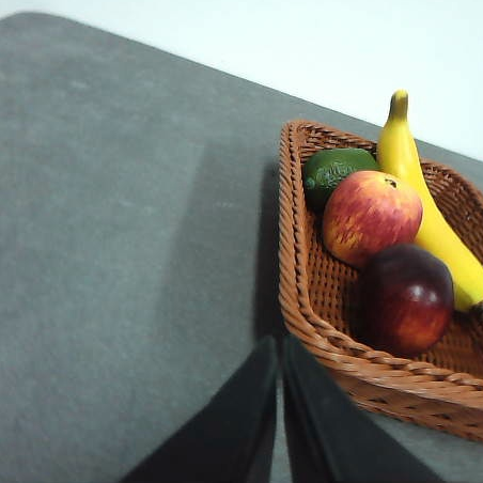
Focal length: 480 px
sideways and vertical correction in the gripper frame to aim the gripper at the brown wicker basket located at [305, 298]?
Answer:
Right by 1.1 cm / down by 4.1 cm.
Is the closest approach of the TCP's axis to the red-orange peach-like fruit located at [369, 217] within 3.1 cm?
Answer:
No.
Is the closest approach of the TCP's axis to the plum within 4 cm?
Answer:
No.
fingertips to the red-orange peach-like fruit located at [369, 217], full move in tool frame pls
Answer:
Right by 6.0 cm / down by 3.6 cm / forward by 21.3 cm.
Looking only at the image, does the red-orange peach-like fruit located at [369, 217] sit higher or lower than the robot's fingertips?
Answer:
Higher.
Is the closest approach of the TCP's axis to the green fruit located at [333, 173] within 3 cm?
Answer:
No.
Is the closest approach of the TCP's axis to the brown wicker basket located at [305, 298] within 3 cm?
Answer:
No.
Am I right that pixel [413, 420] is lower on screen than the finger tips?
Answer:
Yes.
